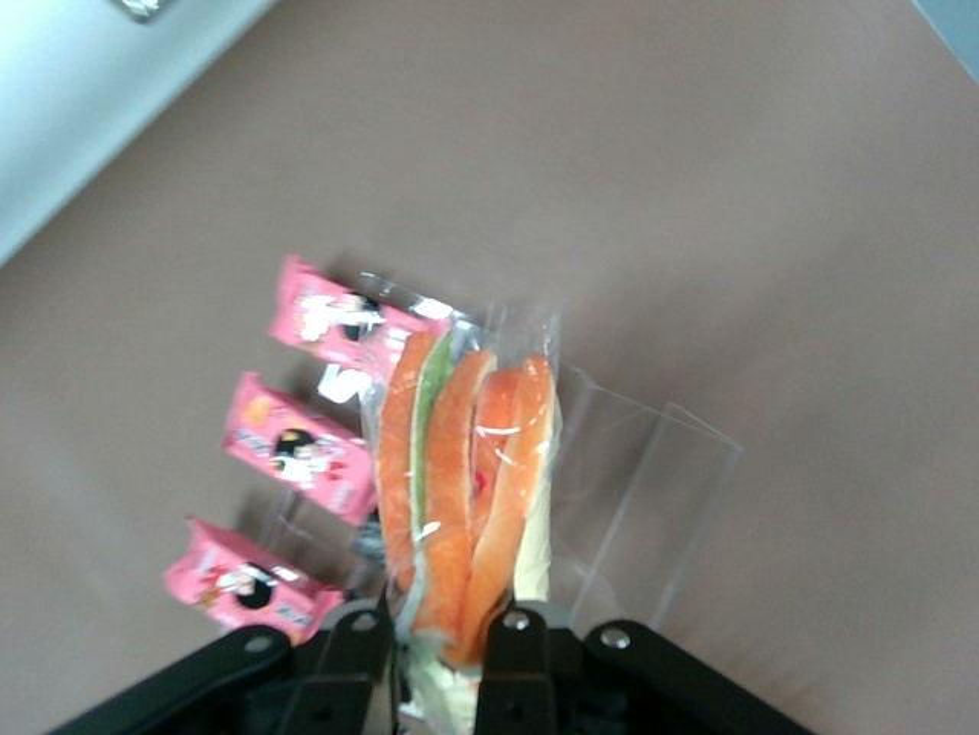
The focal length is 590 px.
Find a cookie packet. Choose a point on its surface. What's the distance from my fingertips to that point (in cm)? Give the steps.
Where the fingertips would meet: at (459, 571), depth ≈ 15.5 cm
Cookie packet: at (303, 450), depth ≈ 38.4 cm
Ahead = object depth - fingertip depth = 38.4 - 15.5 = 22.9 cm
Right of the fingertips ≈ -11.6 cm
Down from the fingertips ≈ 0.1 cm
Distance = √(ahead² + right² + down²) = √(22.9² + (-11.6)² + 0.1²) = 25.7 cm
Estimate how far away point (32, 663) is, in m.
0.492
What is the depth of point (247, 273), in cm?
45.0
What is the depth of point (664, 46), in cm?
41.0
